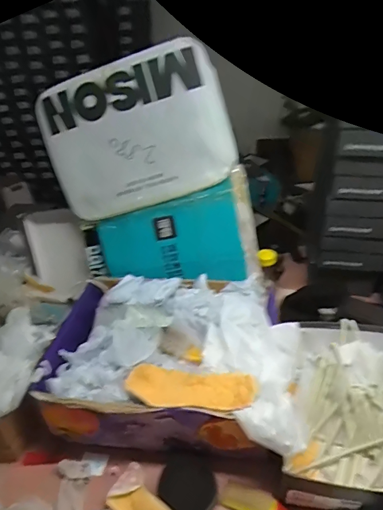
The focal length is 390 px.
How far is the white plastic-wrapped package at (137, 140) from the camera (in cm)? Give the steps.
Edges: (50, 160), (224, 102)
Actual size ≈ 37.7 cm
Apparent size = sqrt((224 - 50)^2 + (160 - 102)^2) = 183 px
Depth = focal length * actual size / apparent size = 390 * 37.7 / 183 = 80.3 cm
